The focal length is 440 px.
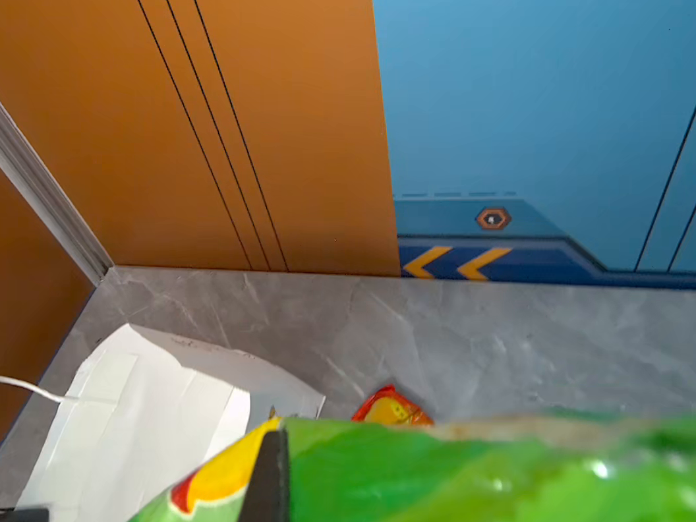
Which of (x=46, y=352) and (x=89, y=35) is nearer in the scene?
(x=89, y=35)

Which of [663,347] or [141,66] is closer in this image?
[141,66]

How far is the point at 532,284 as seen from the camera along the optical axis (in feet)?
2.36

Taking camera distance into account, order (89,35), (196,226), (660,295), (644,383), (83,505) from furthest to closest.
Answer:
(196,226), (660,295), (644,383), (89,35), (83,505)

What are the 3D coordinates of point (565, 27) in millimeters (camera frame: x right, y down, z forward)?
(215, -222, 456)

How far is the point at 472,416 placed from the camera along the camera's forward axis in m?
0.61

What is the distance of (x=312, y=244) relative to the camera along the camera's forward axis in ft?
2.48

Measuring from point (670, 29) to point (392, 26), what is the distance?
261mm

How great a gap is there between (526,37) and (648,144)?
0.642 feet

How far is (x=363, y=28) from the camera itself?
0.47m

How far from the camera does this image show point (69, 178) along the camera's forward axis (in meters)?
0.72

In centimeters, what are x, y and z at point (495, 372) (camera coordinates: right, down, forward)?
(18.7, 13.2, 64.4)

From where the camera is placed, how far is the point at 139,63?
0.54 meters

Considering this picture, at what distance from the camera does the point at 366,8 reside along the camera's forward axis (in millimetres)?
459

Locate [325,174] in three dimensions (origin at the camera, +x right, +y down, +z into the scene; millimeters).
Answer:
(-36, -120, 638)

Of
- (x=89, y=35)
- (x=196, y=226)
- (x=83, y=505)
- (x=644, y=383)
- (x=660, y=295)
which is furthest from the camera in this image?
(x=196, y=226)

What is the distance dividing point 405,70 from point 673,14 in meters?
0.25

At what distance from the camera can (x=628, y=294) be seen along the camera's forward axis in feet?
2.26

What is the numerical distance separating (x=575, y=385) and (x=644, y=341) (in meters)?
0.11

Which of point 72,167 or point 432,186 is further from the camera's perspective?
point 72,167

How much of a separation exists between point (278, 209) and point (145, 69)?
277mm

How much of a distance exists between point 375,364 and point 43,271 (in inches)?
24.08

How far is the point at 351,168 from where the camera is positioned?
624mm
